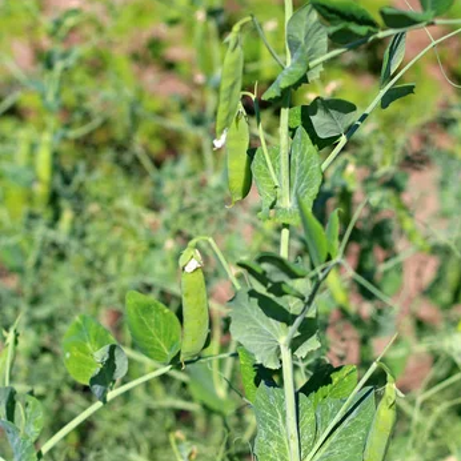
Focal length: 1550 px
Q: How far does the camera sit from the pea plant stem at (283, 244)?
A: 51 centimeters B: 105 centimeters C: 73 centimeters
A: C
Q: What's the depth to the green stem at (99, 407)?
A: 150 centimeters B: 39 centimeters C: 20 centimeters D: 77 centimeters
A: D
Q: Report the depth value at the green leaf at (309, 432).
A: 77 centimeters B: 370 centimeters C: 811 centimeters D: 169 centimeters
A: A
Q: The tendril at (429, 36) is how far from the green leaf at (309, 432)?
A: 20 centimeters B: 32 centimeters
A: A
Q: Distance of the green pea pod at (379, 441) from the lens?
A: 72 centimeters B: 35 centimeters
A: A
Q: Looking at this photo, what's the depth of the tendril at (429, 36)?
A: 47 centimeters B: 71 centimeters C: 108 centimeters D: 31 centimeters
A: B
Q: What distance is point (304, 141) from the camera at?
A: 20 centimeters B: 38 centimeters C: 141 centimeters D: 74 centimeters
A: D
